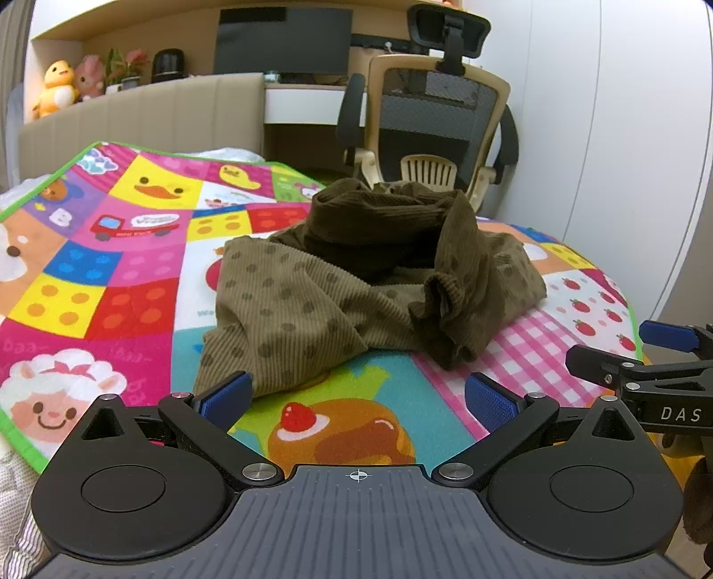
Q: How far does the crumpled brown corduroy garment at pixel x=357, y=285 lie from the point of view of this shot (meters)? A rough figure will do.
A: 0.25 meters
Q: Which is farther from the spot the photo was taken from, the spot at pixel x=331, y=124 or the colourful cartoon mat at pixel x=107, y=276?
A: The spot at pixel x=331, y=124
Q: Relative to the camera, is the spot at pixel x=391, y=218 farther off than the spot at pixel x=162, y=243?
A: No
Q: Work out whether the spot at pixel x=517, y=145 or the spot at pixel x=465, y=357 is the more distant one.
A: The spot at pixel x=517, y=145
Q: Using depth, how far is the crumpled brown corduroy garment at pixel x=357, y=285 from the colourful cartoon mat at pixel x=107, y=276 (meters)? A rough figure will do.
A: 0.30 meters
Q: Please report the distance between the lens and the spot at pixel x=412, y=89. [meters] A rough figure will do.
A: 0.87 meters
